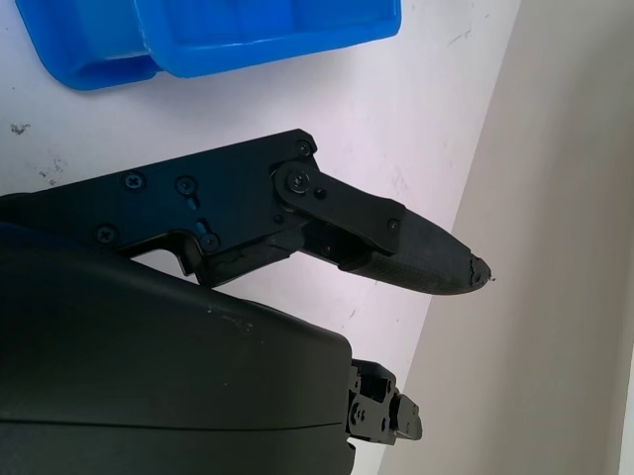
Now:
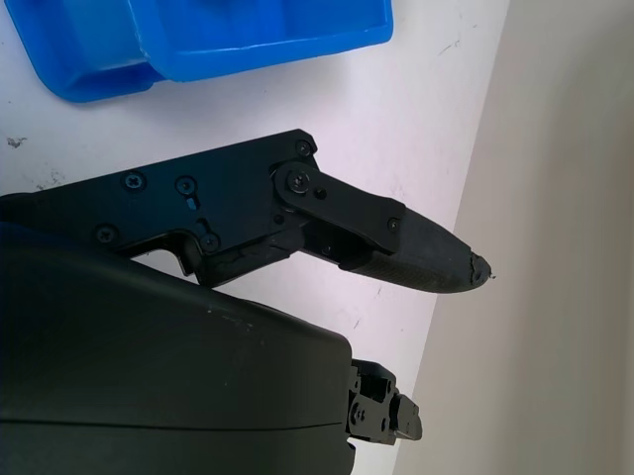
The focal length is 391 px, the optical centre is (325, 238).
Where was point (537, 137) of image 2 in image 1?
[543, 133]
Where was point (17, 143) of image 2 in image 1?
[20, 130]
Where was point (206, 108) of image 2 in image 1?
[210, 98]
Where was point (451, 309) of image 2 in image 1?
[447, 302]
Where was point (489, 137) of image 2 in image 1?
[495, 131]
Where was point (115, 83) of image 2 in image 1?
[119, 72]
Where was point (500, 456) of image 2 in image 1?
[488, 447]
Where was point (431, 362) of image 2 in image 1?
[425, 354]
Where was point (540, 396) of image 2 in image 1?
[531, 391]
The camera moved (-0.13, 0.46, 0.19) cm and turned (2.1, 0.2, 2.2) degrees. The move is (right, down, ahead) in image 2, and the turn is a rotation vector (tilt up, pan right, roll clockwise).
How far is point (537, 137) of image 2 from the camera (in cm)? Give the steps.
Match in image 1: (543, 133)
Lens distortion: small
Corrected for the turn = (543, 133) rotated by (-2.1, -0.2, -2.2) degrees = (535, 140)
Parallax in y = 140 - 137 = 3 px, too small to triangulate
Depth: about 67.7 cm
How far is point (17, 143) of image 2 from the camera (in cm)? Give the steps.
Match in image 1: (20, 130)
Lens distortion: small
Corrected for the turn = (20, 130) rotated by (-2.1, -0.2, -2.2) degrees = (17, 157)
Parallax in y = 157 - 143 = 14 px
Pixels from centre = 157 - 238 = -81 px
Depth = (focal length * move down - pixels from centre * move ahead) / parallax = (391 * 0.46 - (-81) * 0.19) / 14 = (179.86 - (-15.39)) / 14 = 195.25 / 14 = 13.9 cm
